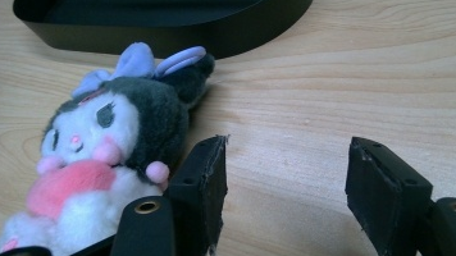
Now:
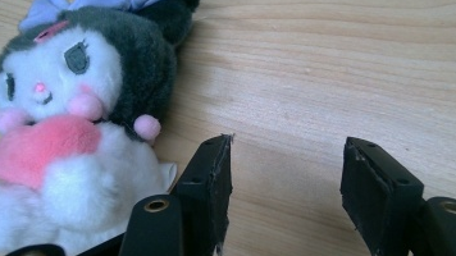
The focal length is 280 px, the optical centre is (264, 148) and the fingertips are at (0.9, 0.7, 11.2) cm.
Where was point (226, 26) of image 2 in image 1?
[236, 87]
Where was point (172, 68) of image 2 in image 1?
[183, 122]
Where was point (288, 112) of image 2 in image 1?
[288, 159]
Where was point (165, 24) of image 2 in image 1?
[181, 88]
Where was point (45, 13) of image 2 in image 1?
[90, 84]
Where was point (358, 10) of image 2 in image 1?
[353, 68]
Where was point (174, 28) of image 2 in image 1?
[188, 90]
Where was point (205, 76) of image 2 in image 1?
[216, 129]
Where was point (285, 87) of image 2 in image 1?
[285, 137]
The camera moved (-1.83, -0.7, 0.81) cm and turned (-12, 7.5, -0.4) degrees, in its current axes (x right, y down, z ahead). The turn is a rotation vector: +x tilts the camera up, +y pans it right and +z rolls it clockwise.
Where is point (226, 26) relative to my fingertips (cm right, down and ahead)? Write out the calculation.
Match in image 1: (236, 87)
Lens distortion: small
Corrected for the turn = (236, 87) rotated by (12, -7.5, 0.4) degrees = (195, 19)
Disparity in x = 195 - 226 = -31 px
Pixels from centre = 195 - 264 = -69 px
Depth = (focal length × move right - pixels from centre × move ahead) / disparity = (280 × (-1.83) - (-69) × 0.81) / (-31) = (-512.4 - (-55.89)) / (-31) = -456.51 / (-31) = 14.7 cm
Right of the camera = (x - centre x) × depth / focal length = (226 - 264) × 14.7 / 280 = -2.0 cm
Down from the camera = (y - centre y) × depth / focal length = (26 - 148) × 14.7 / 280 = -6.4 cm
Offset = (right, down, depth) - fingertips = (-2.0, -6.4, 14.7) - (0.9, 0.7, 11.2) = (-2.9, -7.1, 3.5) cm
Is that point where the fingertips would close? no
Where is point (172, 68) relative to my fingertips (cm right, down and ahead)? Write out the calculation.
Match in image 1: (183, 122)
Lens distortion: small
Corrected for the turn = (183, 122) rotated by (12, -7.5, 0.4) degrees = (137, 57)
Disparity in x = 137 - 172 = -35 px
Pixels from centre = 137 - 264 = -127 px
Depth = (focal length × move right - pixels from centre × move ahead) / disparity = (280 × (-1.83) - (-127) × 0.81) / (-35) = (-512.4 - (-102.87)) / (-35) = -409.53 / (-35) = 11.7 cm
Right of the camera = (x - centre x) × depth / focal length = (172 - 264) × 11.7 / 280 = -3.8 cm
Down from the camera = (y - centre y) × depth / focal length = (68 - 148) × 11.7 / 280 = -3.3 cm
Offset = (right, down, depth) - fingertips = (-3.8, -3.3, 11.7) - (0.9, 0.7, 11.2) = (-4.7, -4.0, 0.5) cm
Is that point where the fingertips would close? no
